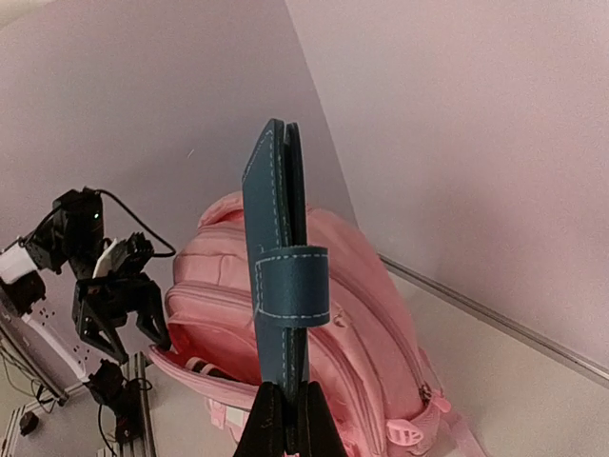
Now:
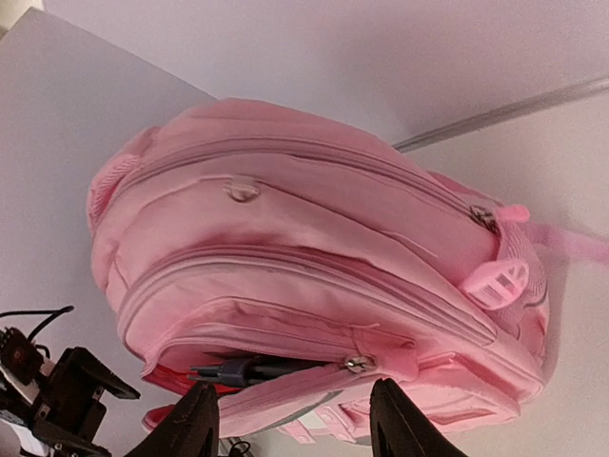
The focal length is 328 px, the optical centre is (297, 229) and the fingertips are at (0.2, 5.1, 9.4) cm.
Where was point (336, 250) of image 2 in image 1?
[355, 368]
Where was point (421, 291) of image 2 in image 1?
[370, 409]
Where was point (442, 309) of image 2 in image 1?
[371, 423]
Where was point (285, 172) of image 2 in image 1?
[361, 322]
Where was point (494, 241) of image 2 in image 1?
[420, 409]
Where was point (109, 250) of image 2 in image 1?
[225, 253]
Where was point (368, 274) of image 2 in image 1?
[358, 386]
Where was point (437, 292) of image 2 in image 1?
[375, 415]
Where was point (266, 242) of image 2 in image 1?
[335, 344]
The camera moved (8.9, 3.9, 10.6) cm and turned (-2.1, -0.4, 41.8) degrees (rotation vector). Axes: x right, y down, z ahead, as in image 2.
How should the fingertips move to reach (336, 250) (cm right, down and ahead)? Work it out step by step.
Same point in image 1: (355, 368)
Lens distortion: too large to triangulate
Depth by eye ≈ 14.4 cm
Right of the camera = (x − centre x) × depth ÷ focal length = (336 − 297) × 14.4 ÷ 328 = 1.7 cm
Down from the camera = (y − centre y) × depth ÷ focal length = (250 − 229) × 14.4 ÷ 328 = 0.9 cm
From the fingertips = (right, down, depth) − fingertips = (1.7, 0.9, 14.4) − (0.2, 5.1, 9.4) = (1.5, -4.2, 5.0) cm
If I closed now, would that point be between the fingertips? no
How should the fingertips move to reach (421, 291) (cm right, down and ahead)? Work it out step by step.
Same point in image 1: (370, 409)
Lens distortion: too large to triangulate
Depth by eye ≈ 15.2 cm
Right of the camera ≈ 6.1 cm
Down from the camera ≈ 3.1 cm
From the fingertips = (right, down, depth) − fingertips = (6.1, 3.1, 15.2) − (0.2, 5.1, 9.4) = (5.9, -2.0, 5.8) cm
If I closed now, would that point be between the fingertips? no
